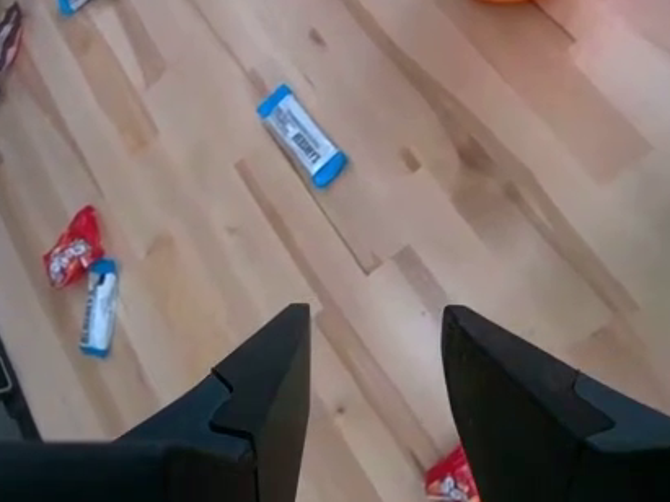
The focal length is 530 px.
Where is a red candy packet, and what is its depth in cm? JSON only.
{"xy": [75, 250], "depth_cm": 51.1}
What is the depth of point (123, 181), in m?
0.522
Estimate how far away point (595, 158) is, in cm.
37.6
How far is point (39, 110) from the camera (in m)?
0.575
